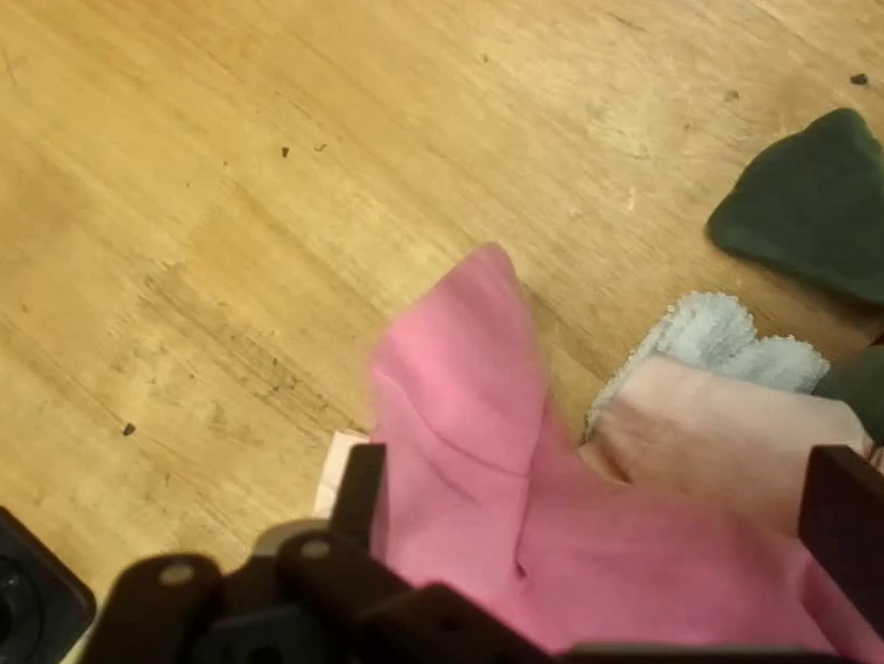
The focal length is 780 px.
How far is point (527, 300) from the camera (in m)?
0.323
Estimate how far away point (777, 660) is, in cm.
9.5
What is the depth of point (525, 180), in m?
0.324
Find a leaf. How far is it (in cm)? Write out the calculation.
Position in the image: (813, 217)
Edges: (770, 147), (854, 296)
Apparent span = √((854 - 770)² + (296 - 147)²) = 171 px
Actual span ≈ 6.5 cm
Distance = focal length × actual span / apparent span = 780 × 6.5 / 171 = 29.6 cm
